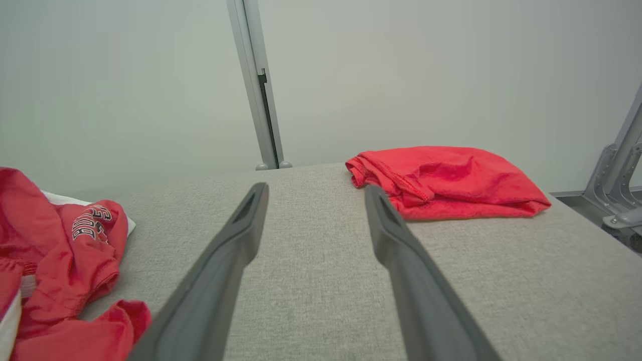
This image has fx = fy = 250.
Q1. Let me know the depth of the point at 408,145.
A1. The depth is 69.1 cm.

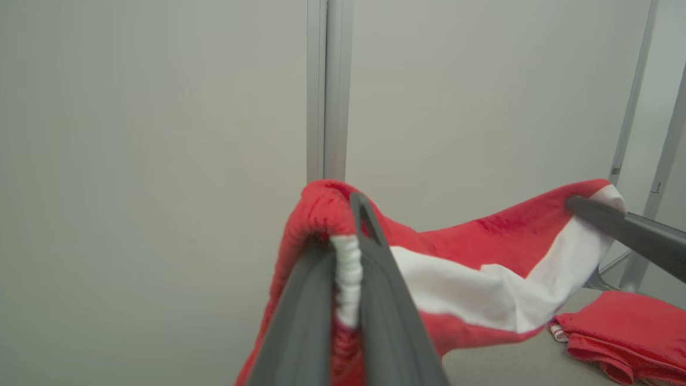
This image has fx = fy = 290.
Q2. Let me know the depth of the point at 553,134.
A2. The depth is 66.6 cm.

